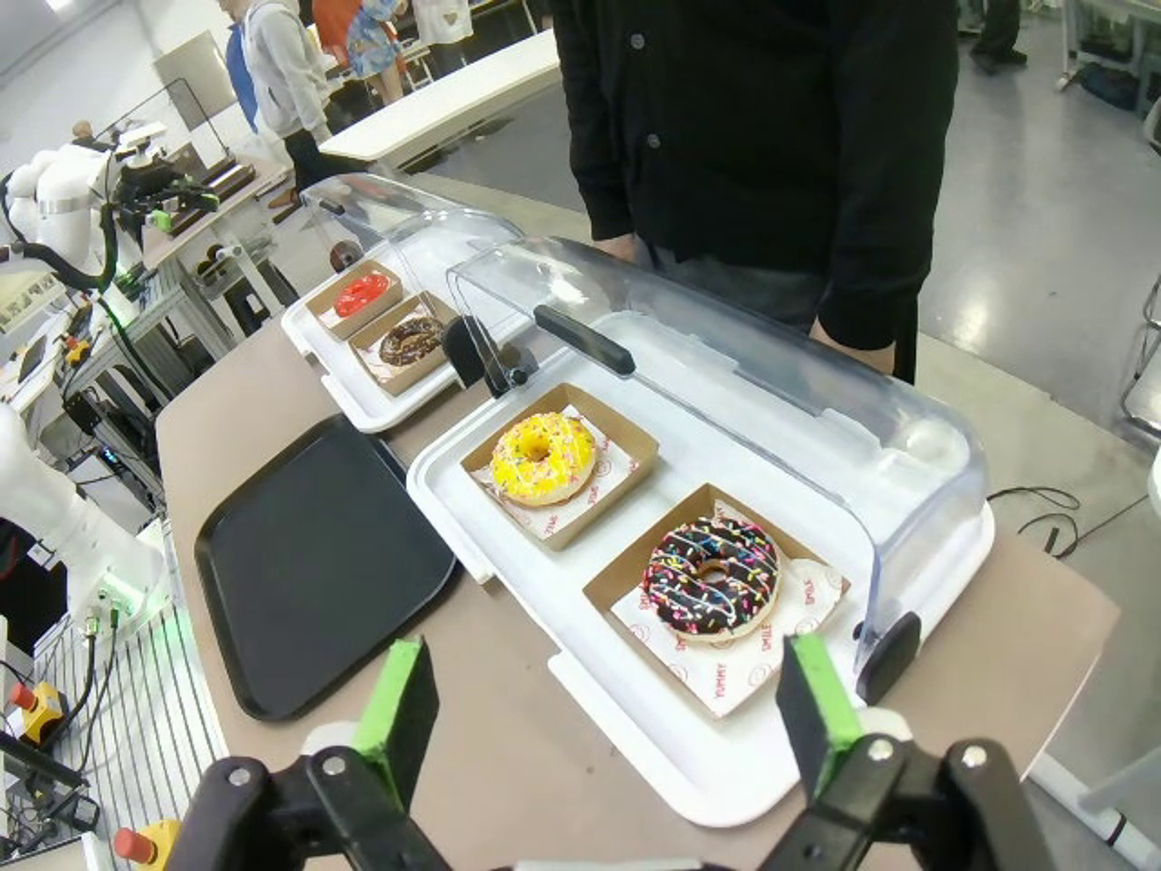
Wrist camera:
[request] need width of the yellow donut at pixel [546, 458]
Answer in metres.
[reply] about 0.086m
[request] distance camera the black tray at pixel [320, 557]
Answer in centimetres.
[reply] about 66.7cm
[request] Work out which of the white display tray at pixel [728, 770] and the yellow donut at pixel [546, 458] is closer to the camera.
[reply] the white display tray
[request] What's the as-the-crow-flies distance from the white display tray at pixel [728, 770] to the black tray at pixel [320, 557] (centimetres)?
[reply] about 47.9cm
